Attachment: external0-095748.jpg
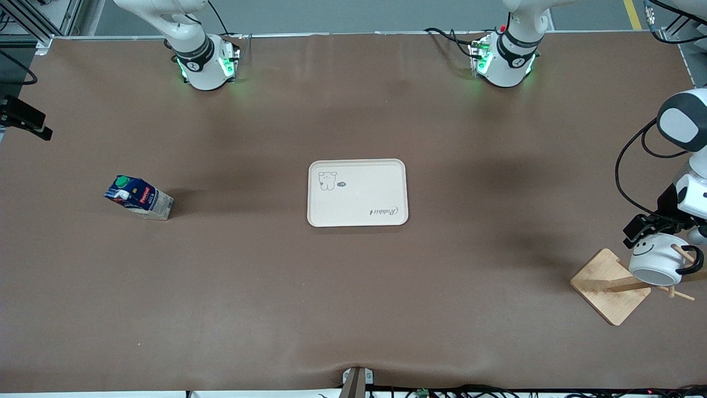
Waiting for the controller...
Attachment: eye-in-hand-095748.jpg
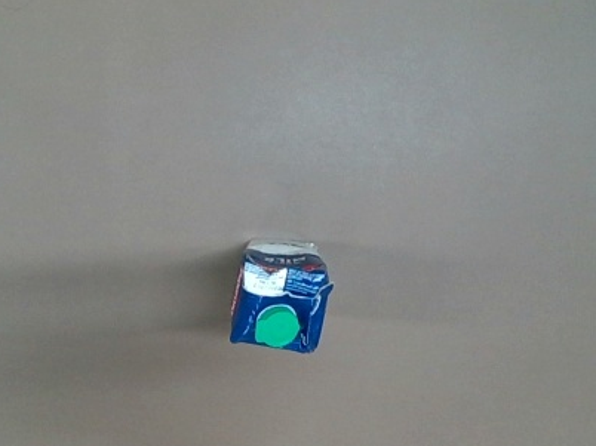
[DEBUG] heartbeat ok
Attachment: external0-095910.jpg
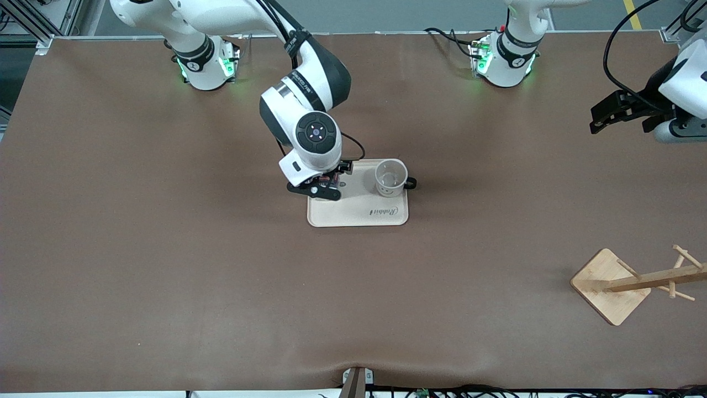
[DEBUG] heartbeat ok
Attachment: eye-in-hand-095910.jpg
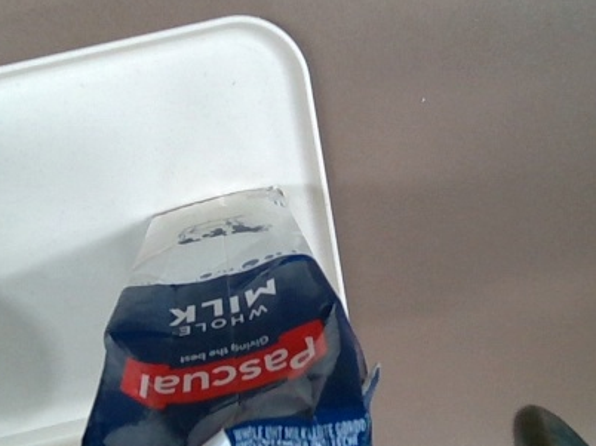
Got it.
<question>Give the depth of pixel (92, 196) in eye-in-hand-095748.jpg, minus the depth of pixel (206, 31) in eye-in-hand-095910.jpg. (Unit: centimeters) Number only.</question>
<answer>33.4</answer>
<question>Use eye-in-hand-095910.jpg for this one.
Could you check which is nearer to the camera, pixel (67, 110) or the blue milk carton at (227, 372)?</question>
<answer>blue milk carton at (227, 372)</answer>
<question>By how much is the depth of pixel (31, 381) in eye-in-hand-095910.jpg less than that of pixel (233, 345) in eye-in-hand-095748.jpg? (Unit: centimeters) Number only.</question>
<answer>31.9</answer>
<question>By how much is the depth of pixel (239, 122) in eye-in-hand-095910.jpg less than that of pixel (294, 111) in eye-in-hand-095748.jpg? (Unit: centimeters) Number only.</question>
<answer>32.7</answer>
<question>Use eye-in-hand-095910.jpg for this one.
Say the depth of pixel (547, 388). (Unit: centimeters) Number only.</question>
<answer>38.7</answer>
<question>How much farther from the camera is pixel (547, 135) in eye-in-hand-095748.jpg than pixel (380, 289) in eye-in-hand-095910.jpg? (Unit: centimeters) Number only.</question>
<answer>29.7</answer>
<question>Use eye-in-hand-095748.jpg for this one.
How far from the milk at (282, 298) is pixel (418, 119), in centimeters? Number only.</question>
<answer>29.5</answer>
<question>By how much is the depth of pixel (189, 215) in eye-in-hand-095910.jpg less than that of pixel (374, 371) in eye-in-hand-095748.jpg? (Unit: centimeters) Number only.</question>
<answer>36.9</answer>
